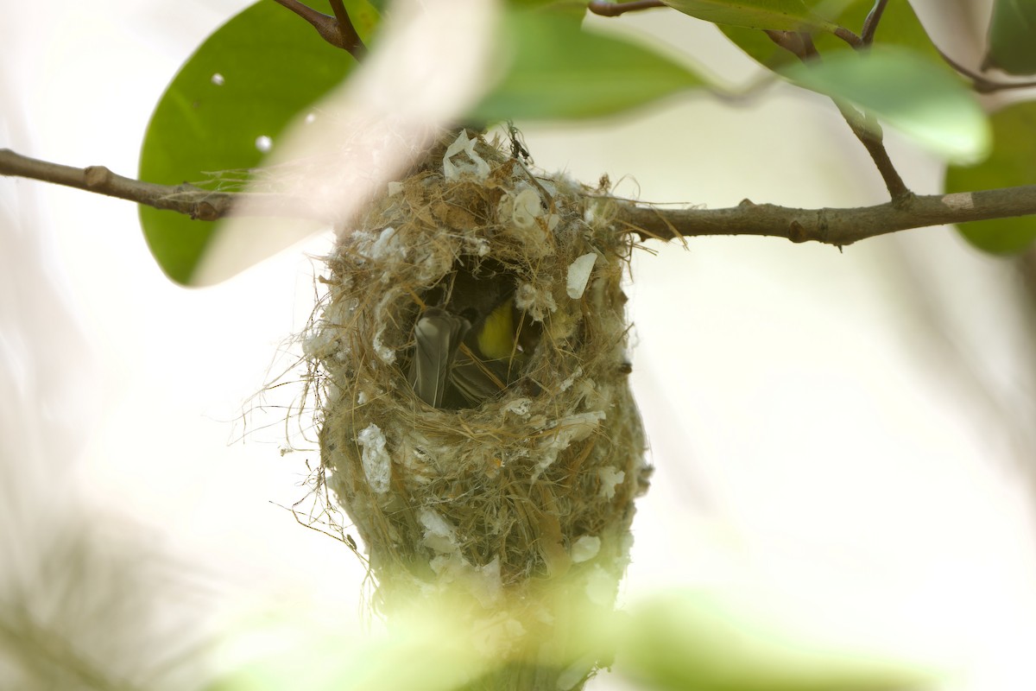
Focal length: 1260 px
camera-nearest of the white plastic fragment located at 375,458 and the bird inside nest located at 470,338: The white plastic fragment
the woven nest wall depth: 25.1 cm
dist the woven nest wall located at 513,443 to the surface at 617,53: 13.1 cm
